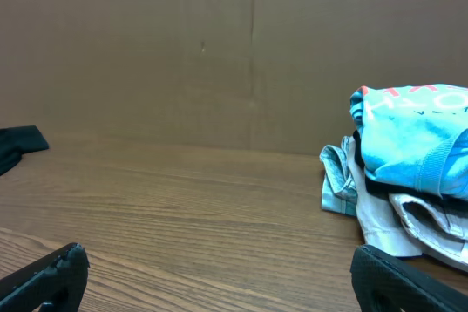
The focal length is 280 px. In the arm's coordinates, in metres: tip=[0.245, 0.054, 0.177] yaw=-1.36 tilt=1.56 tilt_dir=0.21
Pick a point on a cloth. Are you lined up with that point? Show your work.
Cloth: pixel (429, 126)
Spot straight below the gripper: below the image
Error right in the image ≈ 0.228 m
Error up in the image ≈ 0.219 m
Image right, in the arm's axes = (cos(yaw), sin(yaw)) = (cos(-1.36), sin(-1.36)) = (0.209, -0.978)
Image up, in the arm's axes = (-sin(yaw), cos(yaw)) = (0.978, 0.209)
Move = error right × image right + error up × image up = 0.228 × (0.209, -0.978) + 0.219 × (0.978, 0.209) = (0.262, -0.177) m
Target = tip + move = (0.245, 0.054) + (0.262, -0.177) = (0.507, -0.123) m
Length of the move = √(0.262² + (-0.177)²) = 0.316 m
Lined up (within 0.02 m)? 0.316 ≥ 0.02, so no
